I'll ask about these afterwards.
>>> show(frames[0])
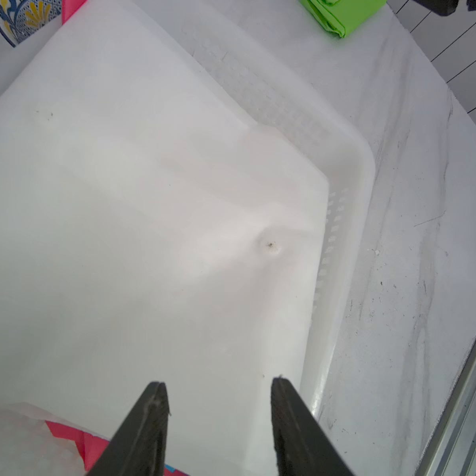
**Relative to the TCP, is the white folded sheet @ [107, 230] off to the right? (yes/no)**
no

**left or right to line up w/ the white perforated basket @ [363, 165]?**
right

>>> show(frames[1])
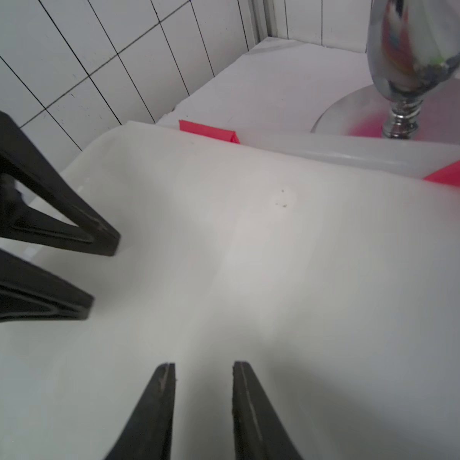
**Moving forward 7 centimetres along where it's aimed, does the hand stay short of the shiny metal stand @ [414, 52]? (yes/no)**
yes

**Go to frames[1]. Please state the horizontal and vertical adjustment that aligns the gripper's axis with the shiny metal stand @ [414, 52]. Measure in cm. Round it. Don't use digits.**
thirteen centimetres right; eleven centimetres up

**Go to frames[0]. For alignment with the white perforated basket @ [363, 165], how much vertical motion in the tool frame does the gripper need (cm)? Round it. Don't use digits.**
three centimetres up

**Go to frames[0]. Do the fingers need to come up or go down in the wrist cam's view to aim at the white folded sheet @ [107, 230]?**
up

